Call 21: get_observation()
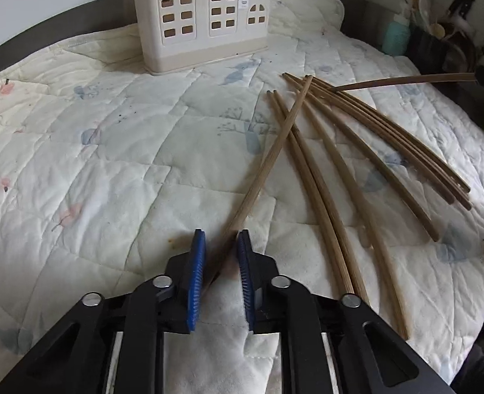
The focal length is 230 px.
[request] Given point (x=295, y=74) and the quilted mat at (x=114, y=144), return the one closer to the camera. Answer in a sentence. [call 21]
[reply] The quilted mat at (x=114, y=144) is nearer the lens.
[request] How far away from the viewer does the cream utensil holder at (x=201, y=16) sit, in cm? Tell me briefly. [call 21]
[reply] 21.2 cm.
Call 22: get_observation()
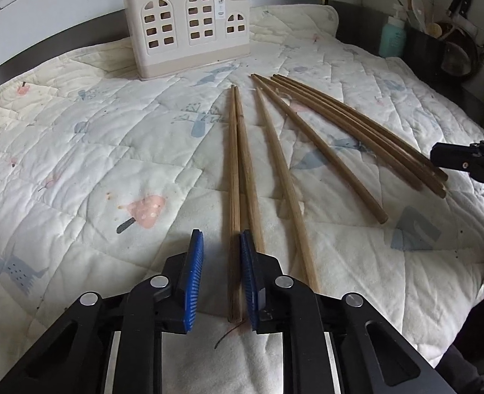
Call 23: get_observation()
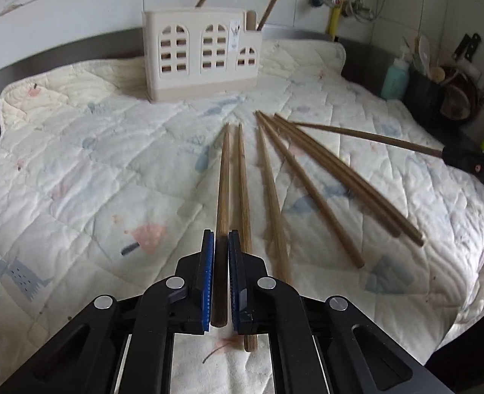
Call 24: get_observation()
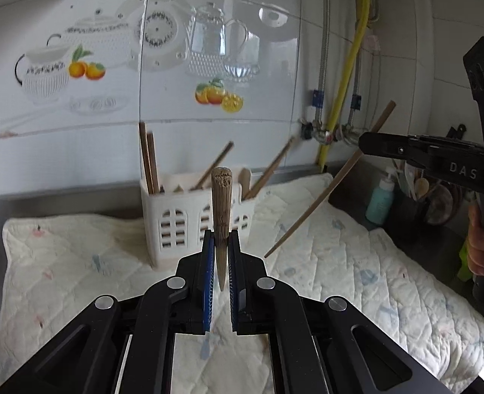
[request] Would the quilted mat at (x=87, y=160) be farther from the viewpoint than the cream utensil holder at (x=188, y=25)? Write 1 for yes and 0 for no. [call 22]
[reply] 0
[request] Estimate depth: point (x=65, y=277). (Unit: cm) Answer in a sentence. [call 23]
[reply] The depth is 12.0 cm.
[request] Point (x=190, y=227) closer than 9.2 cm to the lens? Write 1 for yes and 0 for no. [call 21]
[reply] 0
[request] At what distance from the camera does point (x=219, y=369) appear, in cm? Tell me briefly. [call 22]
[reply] 8.6 cm from the camera.
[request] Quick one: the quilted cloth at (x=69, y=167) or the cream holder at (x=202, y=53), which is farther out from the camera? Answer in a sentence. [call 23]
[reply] I'd go with the cream holder.
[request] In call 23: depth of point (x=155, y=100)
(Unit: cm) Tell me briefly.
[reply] About 31.2 cm from the camera.
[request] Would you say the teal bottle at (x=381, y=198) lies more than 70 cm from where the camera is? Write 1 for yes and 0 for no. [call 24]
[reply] 0
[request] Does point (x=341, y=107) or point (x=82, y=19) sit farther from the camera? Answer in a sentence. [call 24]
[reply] Point (x=341, y=107) is further away.
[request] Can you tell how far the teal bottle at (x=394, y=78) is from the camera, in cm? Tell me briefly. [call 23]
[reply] Somewhere near 44.4 cm.
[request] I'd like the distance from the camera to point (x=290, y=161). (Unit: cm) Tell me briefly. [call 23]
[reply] Depth: 23.3 cm.
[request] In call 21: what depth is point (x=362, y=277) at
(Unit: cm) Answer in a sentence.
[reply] The camera is 11.9 cm from point (x=362, y=277).
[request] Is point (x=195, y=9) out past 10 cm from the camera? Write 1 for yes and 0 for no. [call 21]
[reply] 1
